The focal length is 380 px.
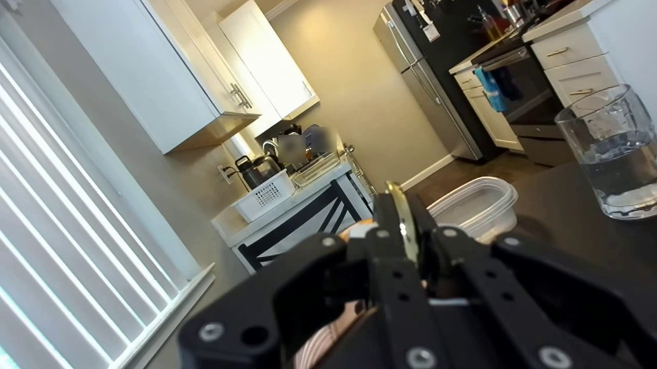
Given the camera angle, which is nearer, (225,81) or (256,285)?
(256,285)

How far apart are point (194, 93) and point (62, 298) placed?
1.03 m

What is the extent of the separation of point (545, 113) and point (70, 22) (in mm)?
2655

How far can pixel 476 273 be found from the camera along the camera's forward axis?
0.10 m

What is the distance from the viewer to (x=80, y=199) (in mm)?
1137

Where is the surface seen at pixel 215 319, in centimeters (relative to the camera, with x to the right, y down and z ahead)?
(-2.7, 3.1, 8.8)

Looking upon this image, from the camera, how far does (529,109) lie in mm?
2671

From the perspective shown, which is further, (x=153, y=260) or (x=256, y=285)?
(x=153, y=260)

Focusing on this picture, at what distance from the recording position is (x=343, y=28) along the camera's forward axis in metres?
4.18

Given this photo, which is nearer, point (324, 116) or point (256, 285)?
point (256, 285)

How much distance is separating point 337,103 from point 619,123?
392.8 cm

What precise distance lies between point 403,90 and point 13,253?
396.6 centimetres

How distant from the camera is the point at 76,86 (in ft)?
4.52

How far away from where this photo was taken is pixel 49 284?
0.88m

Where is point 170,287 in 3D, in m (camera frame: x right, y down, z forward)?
(-0.534, 0.341, 1.252)

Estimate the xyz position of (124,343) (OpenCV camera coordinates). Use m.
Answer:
(-0.526, 0.403, 0.960)

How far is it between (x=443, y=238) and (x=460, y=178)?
3.92 metres

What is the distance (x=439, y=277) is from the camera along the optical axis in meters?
0.12

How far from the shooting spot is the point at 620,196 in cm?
48.8

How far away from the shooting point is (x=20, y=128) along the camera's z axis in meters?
1.09

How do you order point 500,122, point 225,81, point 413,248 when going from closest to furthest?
point 413,248 < point 225,81 < point 500,122

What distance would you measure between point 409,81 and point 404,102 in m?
0.25

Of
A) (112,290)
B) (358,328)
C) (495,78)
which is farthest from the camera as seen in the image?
(495,78)
